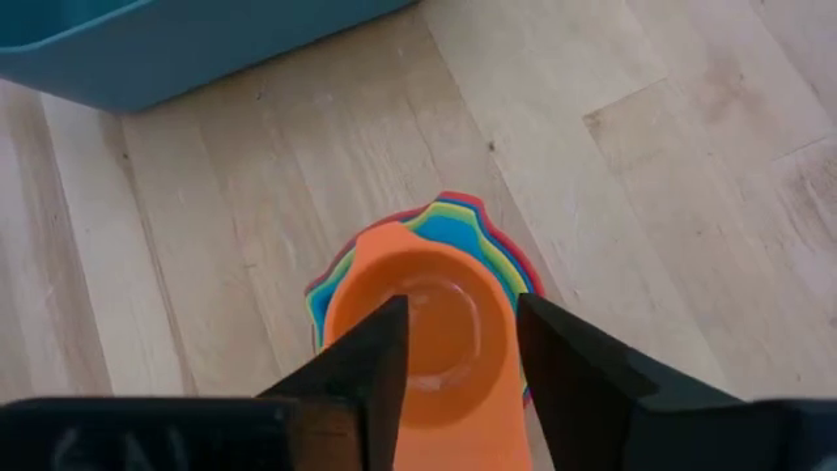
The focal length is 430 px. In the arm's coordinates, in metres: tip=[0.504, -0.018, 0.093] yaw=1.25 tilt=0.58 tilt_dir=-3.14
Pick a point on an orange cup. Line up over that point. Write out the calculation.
Orange cup: at (419, 326)
Spot straight below the gripper: (469, 314)
Gap right in the picture ≈ -0.017 m
Gap up in the picture ≈ -0.003 m
Picture right, in the arm's axes = (cos(yaw), sin(yaw)) = (cos(1.25), sin(1.25)) = (0.315, 0.949)
Picture up, in the arm's axes = (-sin(yaw), cos(yaw)) = (-0.949, 0.315)
Move = gap right × picture right + gap up × picture up = -0.017 × (0.315, 0.949) + (-0.003) × (-0.949, 0.315) = (-0.003, -0.017) m
New position = tip + move = (0.504, -0.018) + (-0.003, -0.017) = (0.501, -0.035) m
Distance to move = √((-0.003)² + (-0.017)²) = 0.017 m
Lined up to begin with (within 0.02 m)? 0.017 < 0.02, so yes
